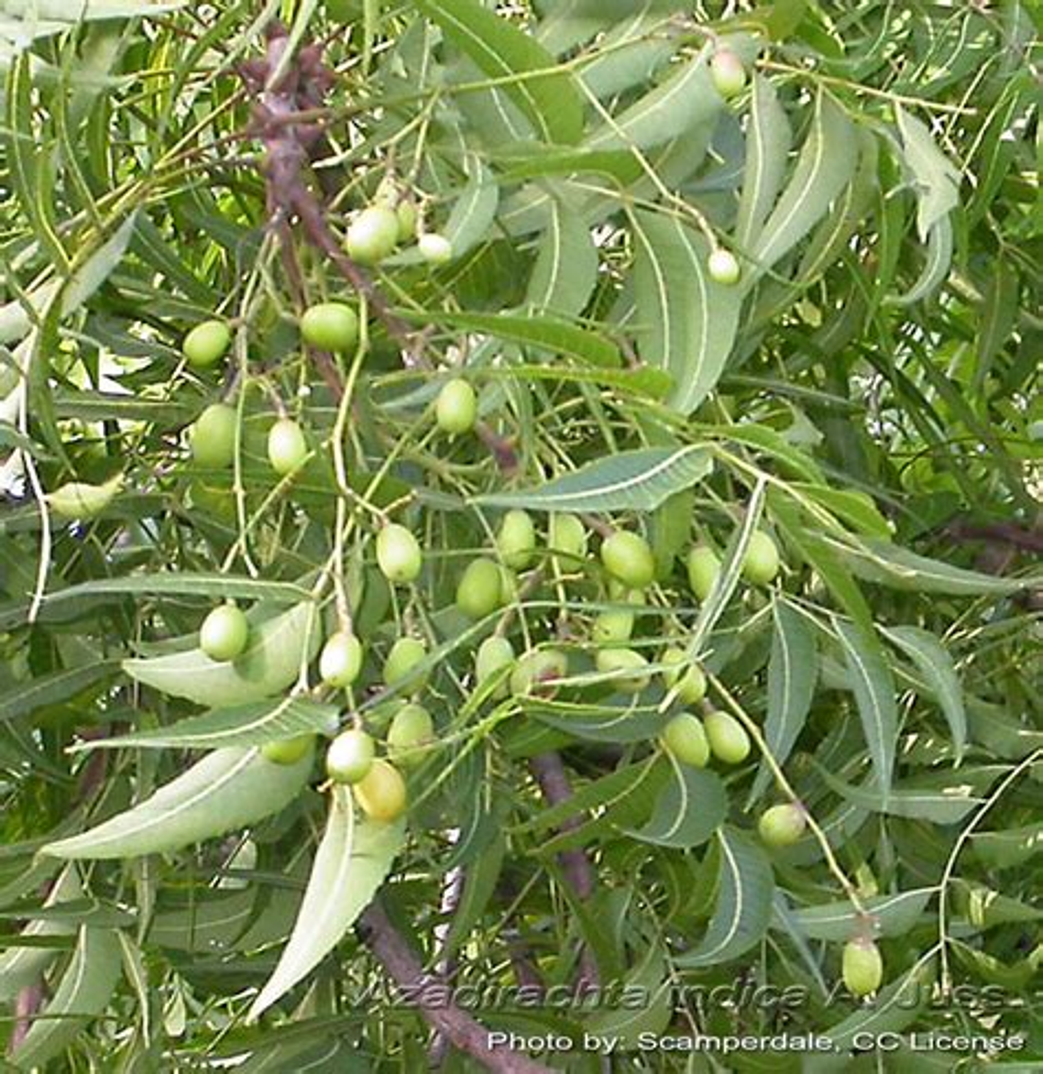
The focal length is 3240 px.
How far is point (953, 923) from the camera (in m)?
1.10
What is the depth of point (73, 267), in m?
0.86
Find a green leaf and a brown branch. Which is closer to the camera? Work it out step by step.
Green leaf: at (194, 806), depth ~ 79.0 cm
Brown branch: at (568, 857), depth ~ 115.5 cm
Depths: 79.0 < 115.5
Closer: green leaf
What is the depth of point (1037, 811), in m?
1.22
